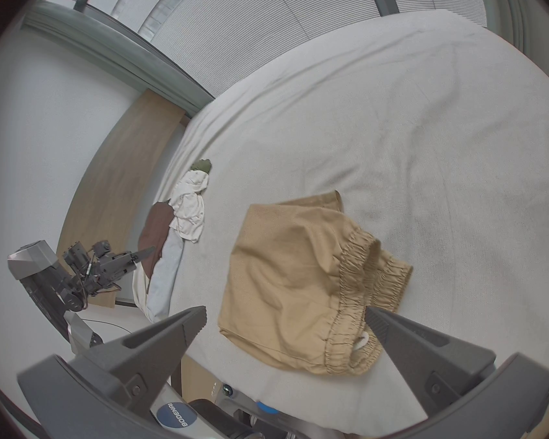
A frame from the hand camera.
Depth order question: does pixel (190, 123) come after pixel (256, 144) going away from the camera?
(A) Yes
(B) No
A
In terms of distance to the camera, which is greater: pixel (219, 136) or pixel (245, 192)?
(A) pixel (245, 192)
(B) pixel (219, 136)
B
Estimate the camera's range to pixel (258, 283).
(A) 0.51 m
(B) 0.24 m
B
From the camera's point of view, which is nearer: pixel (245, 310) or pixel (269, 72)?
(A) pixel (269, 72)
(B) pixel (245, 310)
B
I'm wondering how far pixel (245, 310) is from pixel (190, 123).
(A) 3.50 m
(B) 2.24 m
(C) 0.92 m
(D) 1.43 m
D
